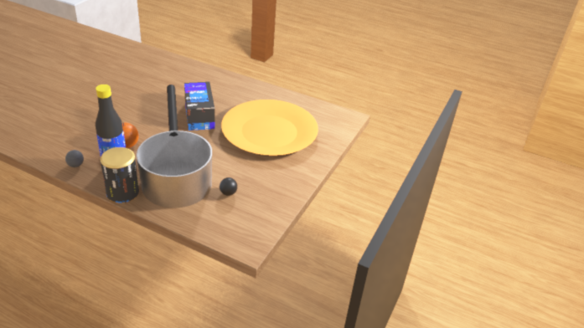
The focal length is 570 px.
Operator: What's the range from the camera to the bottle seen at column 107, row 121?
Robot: approximately 1.24m
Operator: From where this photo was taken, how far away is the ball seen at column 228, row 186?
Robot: approximately 1.29m
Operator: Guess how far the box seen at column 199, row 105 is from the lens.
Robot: approximately 1.47m
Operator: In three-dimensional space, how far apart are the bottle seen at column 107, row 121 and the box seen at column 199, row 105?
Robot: approximately 0.29m
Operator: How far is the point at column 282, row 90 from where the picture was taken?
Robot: approximately 1.69m
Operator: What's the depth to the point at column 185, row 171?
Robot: approximately 1.37m
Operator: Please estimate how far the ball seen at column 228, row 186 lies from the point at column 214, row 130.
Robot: approximately 0.27m
